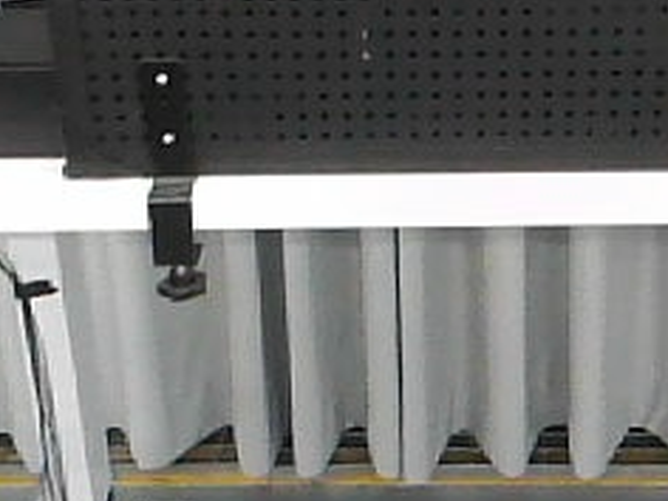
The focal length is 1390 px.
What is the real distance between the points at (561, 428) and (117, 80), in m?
1.190
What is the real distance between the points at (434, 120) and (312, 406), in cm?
100.4
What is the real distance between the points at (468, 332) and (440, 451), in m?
0.168
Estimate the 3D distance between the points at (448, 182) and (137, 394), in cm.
110.1
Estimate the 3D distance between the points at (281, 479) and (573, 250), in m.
0.557
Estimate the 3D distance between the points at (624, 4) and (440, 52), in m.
0.133
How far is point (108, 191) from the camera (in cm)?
99.5
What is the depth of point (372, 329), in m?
1.896
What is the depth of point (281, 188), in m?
1.002
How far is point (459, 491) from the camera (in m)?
1.991
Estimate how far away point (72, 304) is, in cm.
134.8
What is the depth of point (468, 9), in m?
0.951
